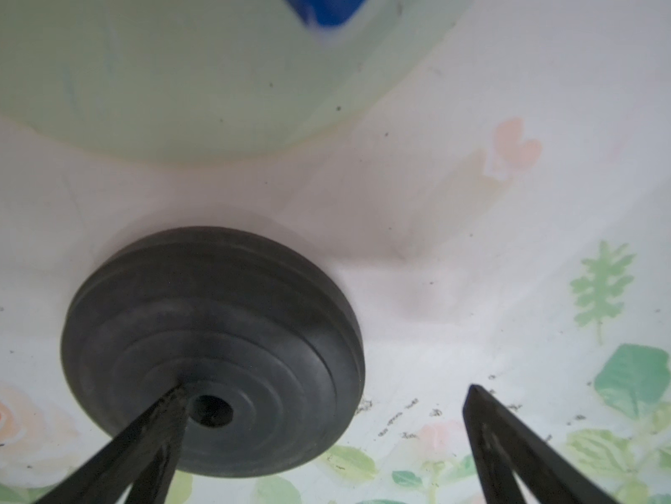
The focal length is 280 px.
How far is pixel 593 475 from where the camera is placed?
16.9 cm

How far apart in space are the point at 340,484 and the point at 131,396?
128mm

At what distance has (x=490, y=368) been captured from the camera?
13.0 centimetres

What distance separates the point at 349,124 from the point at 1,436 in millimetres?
225

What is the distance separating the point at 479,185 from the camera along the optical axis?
0.092 m

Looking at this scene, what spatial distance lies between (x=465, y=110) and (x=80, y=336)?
5.60 inches

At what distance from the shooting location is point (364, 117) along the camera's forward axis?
3.21 inches

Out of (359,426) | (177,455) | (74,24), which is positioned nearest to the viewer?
(74,24)

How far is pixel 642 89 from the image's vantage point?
80 millimetres

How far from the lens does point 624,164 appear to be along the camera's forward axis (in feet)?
0.294

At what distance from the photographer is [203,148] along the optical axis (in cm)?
8.4

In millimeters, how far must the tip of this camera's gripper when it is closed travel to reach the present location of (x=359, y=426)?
63

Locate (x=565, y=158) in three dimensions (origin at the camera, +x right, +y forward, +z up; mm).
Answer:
(71, 88, 27)

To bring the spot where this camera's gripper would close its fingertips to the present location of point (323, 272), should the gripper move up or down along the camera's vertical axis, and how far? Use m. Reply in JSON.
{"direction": "up", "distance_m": 0.041}

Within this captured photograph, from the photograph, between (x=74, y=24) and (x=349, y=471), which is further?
(x=349, y=471)

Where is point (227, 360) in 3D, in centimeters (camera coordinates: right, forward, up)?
(-3.6, 9.4, -3.4)

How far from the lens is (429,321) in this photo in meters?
0.117

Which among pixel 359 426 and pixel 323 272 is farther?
pixel 359 426

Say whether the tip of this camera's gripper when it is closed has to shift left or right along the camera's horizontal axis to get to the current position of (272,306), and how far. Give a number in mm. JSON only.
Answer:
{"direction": "left", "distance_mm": 19}

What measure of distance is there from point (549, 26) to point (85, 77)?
125mm

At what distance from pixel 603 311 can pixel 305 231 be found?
0.123 meters

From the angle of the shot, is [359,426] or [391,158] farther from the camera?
[359,426]

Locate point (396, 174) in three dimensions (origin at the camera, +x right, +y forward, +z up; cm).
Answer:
(1.9, 8.9, 2.3)

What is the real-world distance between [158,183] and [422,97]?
84 millimetres

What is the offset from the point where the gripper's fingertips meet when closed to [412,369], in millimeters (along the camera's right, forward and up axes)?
(36, 32, -1)

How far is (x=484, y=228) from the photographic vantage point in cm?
9.9

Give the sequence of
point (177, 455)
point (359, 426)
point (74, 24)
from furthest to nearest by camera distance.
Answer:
1. point (359, 426)
2. point (177, 455)
3. point (74, 24)
